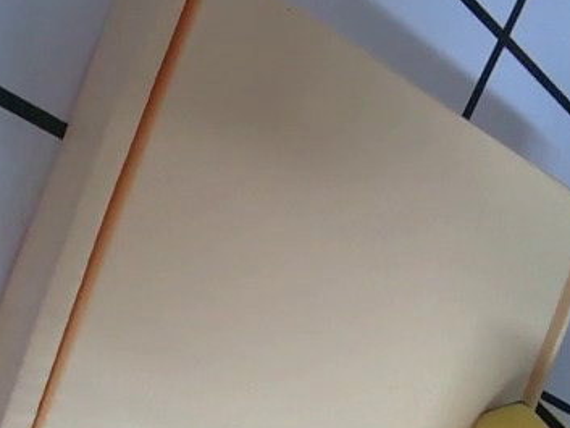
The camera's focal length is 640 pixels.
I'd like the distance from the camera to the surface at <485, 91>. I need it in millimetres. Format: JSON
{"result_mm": 223}
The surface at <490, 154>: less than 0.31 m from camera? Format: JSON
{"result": true}
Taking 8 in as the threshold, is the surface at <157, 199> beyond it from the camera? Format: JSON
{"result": false}
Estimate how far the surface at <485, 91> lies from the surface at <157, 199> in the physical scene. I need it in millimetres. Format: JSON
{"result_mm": 142}
